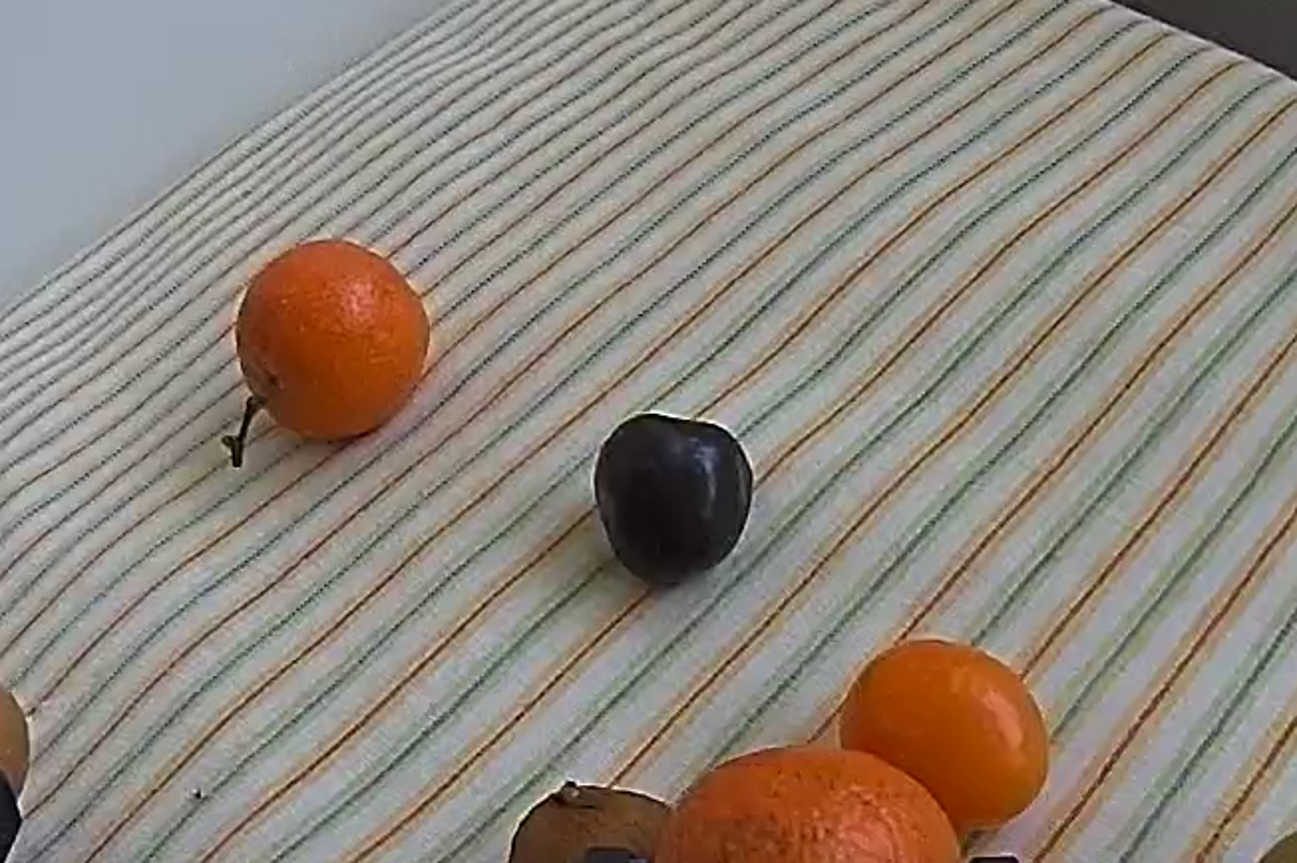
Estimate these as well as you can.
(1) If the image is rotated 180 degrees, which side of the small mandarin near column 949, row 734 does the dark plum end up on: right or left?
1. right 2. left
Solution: 1
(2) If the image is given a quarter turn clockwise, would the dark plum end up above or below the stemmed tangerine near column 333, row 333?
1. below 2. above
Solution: 1
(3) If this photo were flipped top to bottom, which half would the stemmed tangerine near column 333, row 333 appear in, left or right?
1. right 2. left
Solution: 2
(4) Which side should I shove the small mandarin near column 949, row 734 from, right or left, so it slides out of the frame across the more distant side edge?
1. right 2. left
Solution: 1
